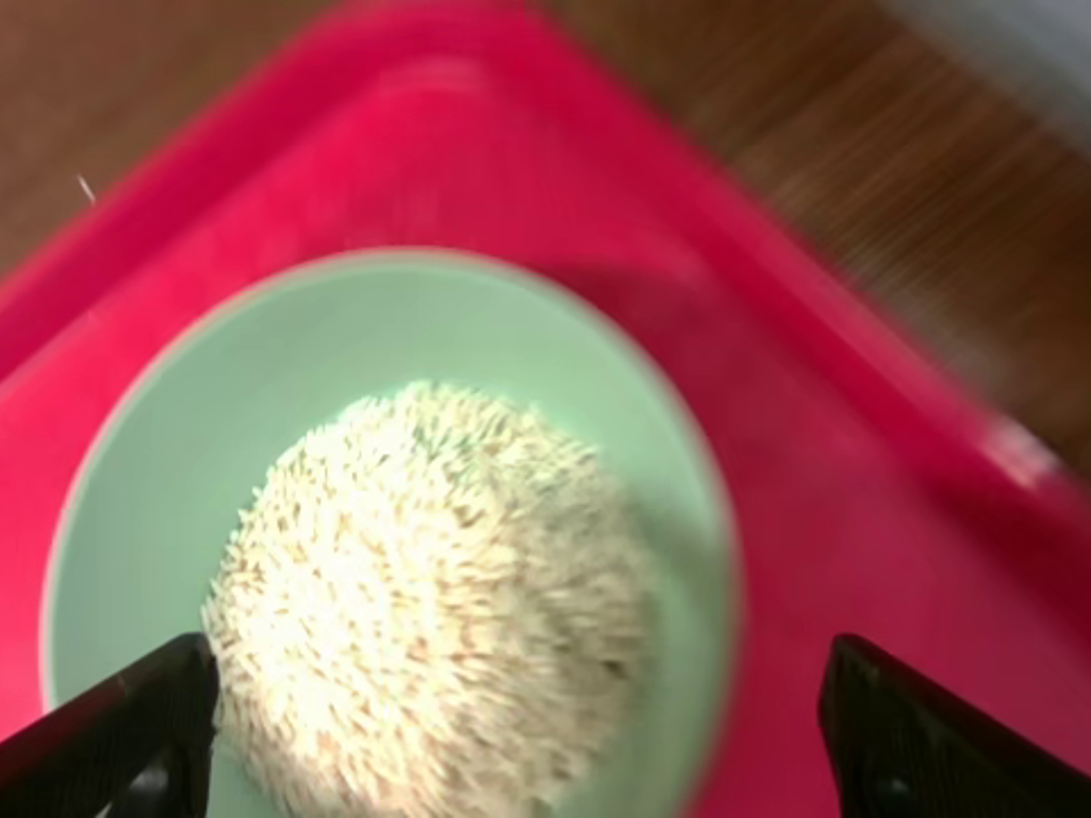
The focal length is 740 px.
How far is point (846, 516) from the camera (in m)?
0.16
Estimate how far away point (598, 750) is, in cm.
14.1
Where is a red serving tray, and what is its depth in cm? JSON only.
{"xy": [430, 128], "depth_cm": 19.7}
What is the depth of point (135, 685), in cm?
7.7
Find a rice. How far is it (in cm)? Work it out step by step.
Location: (426, 612)
Edge pixels: (207, 601), (648, 601)
Span in pixels = 648 - 207 = 441 px
Physical span ~ 9.4 cm
Depth = focal length * physical span / span in pixels = 740 * 9.4 / 441 = 15.8 cm
